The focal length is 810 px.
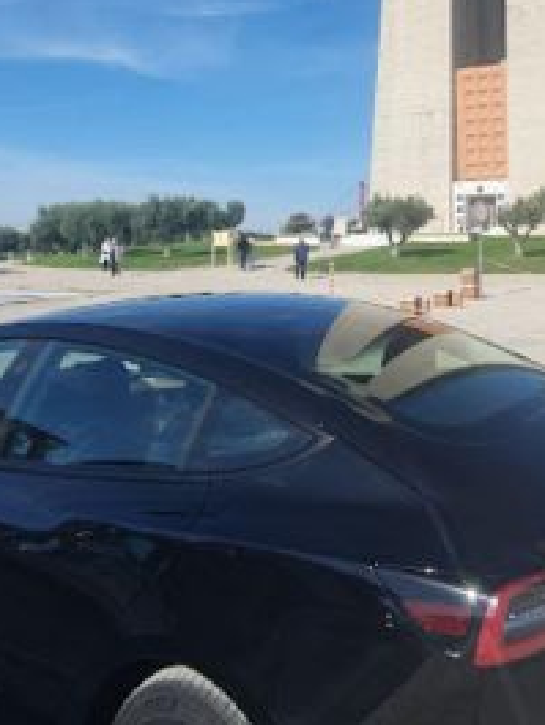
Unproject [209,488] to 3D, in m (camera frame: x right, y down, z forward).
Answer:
(-0.15, 0.30, 2.31)

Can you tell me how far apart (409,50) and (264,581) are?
56.6 metres

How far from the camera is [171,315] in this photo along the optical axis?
309 centimetres

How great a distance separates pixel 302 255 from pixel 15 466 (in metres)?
28.1

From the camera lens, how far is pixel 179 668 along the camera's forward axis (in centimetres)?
231

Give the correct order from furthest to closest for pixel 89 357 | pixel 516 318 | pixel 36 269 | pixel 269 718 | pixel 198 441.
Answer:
pixel 36 269, pixel 516 318, pixel 89 357, pixel 198 441, pixel 269 718

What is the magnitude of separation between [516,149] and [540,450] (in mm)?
52561

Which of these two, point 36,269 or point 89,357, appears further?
point 36,269

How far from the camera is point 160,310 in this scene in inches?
126

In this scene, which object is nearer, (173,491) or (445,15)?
(173,491)

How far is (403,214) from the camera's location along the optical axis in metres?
46.3

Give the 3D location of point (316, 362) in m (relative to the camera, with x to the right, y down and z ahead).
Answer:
(0.14, -0.01, 2.58)

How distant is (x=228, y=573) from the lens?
2156 mm

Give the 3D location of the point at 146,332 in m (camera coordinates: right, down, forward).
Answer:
(-0.40, -0.12, 2.79)

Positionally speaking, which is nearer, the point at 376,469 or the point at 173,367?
the point at 376,469

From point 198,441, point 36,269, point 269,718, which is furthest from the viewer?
point 36,269

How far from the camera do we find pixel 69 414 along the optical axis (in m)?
2.84

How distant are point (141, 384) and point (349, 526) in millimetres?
940

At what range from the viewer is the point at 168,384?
263 cm

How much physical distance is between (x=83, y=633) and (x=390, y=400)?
3.35ft

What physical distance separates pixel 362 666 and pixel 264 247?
2391 inches

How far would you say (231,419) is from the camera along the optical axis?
7.95 ft

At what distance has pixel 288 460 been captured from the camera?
2.25 m
